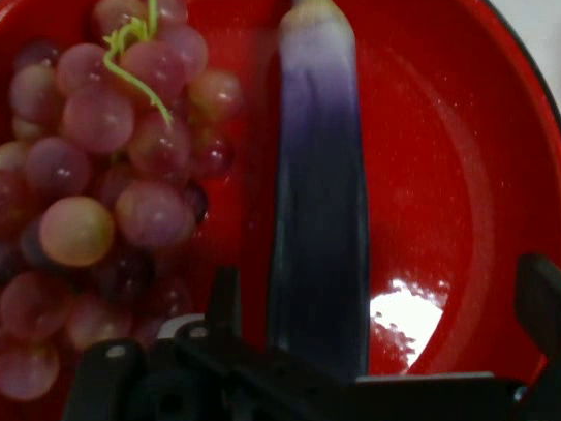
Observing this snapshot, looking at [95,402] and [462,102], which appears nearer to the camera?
[95,402]

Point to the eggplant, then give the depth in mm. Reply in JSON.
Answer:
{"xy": [317, 215], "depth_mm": 216}

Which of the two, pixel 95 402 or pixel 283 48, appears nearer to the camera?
pixel 95 402

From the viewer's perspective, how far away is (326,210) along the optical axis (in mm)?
216

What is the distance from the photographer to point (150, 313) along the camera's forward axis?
21.5 centimetres

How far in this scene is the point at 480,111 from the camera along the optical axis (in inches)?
9.96

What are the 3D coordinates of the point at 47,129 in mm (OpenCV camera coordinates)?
(-80, -28, 214)

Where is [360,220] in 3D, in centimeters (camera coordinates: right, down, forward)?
(2.8, 0.4, 21.7)

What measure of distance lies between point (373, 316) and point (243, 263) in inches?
2.29

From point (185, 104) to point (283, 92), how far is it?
36mm

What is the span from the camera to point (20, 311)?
0.629ft

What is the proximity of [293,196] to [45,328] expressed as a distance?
9.1 centimetres

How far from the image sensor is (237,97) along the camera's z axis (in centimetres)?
22.8

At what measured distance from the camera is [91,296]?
7.84 inches

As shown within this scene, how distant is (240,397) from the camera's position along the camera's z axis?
4.64 inches

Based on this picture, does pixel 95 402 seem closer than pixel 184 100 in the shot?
Yes

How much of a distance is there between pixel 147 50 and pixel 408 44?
4.42 inches

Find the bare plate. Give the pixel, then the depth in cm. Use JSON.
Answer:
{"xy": [480, 164], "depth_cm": 25.8}

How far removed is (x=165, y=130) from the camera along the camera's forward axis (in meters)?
0.198
